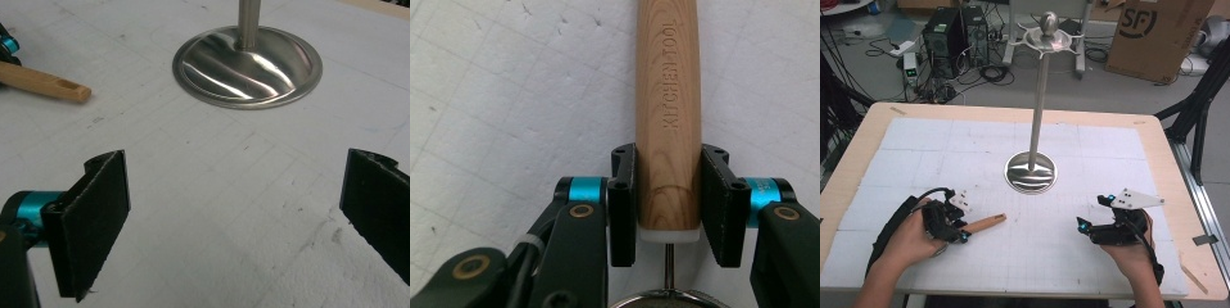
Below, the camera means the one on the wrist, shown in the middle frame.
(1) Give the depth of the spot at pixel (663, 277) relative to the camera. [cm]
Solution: 10.6
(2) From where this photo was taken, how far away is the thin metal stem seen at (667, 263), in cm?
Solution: 8.6
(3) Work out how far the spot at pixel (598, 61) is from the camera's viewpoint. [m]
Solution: 0.116
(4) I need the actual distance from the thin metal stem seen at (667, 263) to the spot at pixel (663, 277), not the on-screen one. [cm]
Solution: 2.5
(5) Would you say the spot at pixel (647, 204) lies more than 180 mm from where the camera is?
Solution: no
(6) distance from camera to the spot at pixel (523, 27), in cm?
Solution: 11.9
